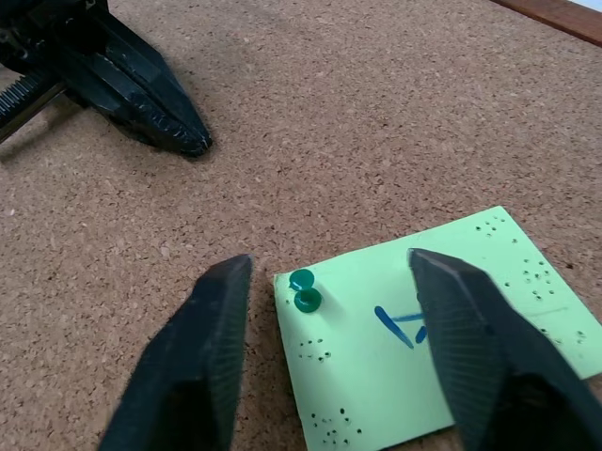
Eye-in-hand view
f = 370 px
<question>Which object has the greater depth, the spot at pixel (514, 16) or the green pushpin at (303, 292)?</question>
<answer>The spot at pixel (514, 16) sits farther back.</answer>
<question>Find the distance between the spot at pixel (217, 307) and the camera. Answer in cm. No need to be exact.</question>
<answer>It's about 8 cm away.</answer>
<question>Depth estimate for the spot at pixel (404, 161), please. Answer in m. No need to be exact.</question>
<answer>The depth is 0.13 m.</answer>
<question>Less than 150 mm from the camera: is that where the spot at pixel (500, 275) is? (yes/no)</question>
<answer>yes</answer>
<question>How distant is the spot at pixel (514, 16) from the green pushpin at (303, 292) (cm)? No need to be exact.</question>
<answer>Somewhere around 17 cm.</answer>
